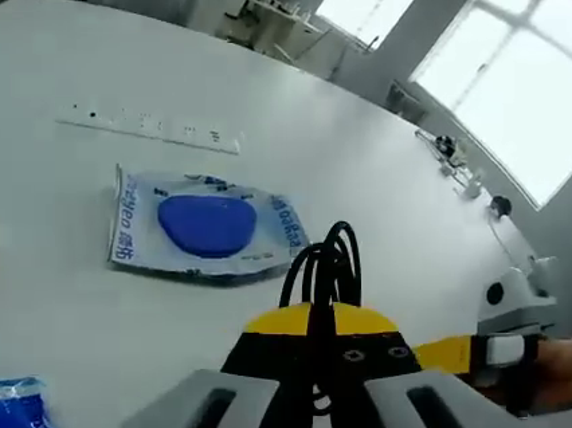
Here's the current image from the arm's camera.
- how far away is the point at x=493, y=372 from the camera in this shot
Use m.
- Approximately 0.145 m.
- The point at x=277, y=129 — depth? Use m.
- Approximately 0.540 m.
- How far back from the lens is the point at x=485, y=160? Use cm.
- Approximately 178.5 cm.
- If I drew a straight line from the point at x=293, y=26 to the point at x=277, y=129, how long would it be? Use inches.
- Approximately 112.1 in.
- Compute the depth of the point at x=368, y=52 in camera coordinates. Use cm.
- Approximately 271.2 cm.
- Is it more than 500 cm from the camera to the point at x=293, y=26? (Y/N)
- N.
